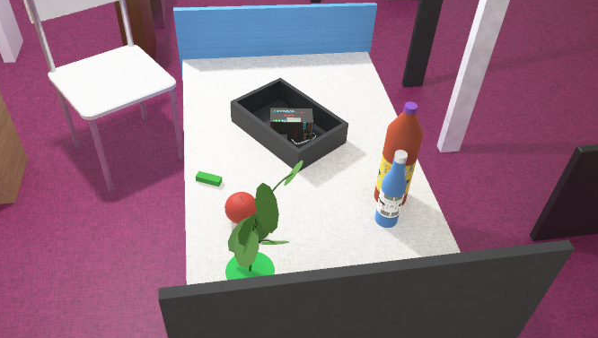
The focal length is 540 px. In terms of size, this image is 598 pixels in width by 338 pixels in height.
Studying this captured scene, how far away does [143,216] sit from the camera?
2481mm

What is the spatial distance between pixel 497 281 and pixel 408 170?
1.478ft

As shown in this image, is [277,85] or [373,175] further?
[277,85]

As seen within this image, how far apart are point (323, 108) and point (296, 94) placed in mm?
113

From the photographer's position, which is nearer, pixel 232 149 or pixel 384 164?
pixel 384 164

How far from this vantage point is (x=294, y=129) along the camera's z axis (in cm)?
157.5

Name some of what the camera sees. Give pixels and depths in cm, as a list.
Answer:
- bottle [392,192]: 129.1 cm
- block [208,178]: 145.8 cm
- box [293,123]: 155.9 cm

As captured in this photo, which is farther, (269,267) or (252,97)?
(252,97)

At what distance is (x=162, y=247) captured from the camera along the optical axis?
2358 millimetres

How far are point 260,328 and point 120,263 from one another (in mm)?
1543

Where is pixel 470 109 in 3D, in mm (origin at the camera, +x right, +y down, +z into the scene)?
(868, -301, 2699)

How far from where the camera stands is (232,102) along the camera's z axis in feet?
5.284

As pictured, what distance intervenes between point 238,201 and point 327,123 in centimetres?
43.4

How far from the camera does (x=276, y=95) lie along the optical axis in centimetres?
173.0

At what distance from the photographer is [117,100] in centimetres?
234.2

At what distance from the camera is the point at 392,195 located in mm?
1297

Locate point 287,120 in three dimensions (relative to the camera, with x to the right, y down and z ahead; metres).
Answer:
(-0.032, -0.140, 1.559)

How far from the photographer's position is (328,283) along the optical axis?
85.4 centimetres
